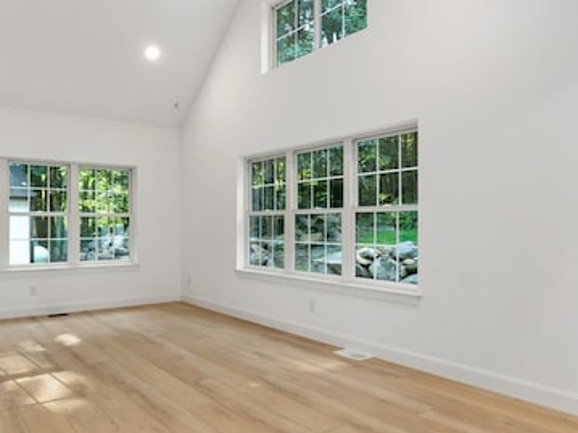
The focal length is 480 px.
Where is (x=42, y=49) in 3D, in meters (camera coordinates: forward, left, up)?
(5.16, 2.79, 1.88)

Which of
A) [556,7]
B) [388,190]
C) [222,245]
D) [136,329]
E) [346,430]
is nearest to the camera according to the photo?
[346,430]

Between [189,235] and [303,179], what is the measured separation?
2377 millimetres

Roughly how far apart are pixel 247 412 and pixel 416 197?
7.09ft

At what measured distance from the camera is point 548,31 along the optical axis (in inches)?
122

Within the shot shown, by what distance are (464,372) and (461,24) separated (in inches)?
96.6

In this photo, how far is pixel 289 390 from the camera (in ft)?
10.5

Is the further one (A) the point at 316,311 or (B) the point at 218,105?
(B) the point at 218,105

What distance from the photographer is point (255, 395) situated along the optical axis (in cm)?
309

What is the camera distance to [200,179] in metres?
6.52

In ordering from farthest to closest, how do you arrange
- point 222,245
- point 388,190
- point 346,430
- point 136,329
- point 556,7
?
1. point 222,245
2. point 136,329
3. point 388,190
4. point 556,7
5. point 346,430

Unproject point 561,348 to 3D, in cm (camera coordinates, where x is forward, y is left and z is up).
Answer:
(301, -161, -80)

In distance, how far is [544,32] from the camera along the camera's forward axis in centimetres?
312

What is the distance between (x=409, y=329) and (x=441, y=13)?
2384 mm

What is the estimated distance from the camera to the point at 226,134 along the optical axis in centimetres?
601

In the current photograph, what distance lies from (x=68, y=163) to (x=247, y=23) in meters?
2.92

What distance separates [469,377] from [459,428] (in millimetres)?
804

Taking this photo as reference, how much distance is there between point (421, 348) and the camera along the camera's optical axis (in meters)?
3.73

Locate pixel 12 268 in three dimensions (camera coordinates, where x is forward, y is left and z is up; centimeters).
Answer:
(560, 346, -64)

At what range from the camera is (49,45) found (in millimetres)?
5161

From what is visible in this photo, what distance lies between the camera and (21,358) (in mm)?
3817

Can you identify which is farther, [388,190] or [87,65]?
[87,65]
